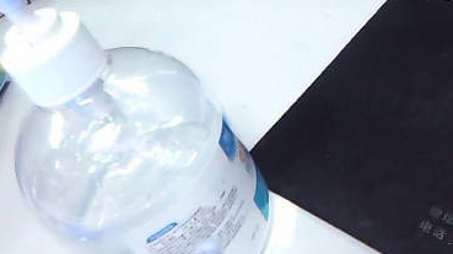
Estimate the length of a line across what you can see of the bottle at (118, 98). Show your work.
True size ≈ 7.2 cm
Edges: (16, 167), (176, 60)
Size in pixels = √((176 − 16)² + (167 − 60)²) = 192 px
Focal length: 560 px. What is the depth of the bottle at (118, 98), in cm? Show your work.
Distance = focal length × true size / size in pixels = 560 × 7.2 / 192 = 21.0 cm
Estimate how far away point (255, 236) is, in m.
0.235
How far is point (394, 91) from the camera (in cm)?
28.5
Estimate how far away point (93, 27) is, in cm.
46.9
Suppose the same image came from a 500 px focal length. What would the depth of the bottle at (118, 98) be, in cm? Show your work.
Distance = focal length × true size / size in pixels = 500 × 7.2 / 192 = 18.8 cm
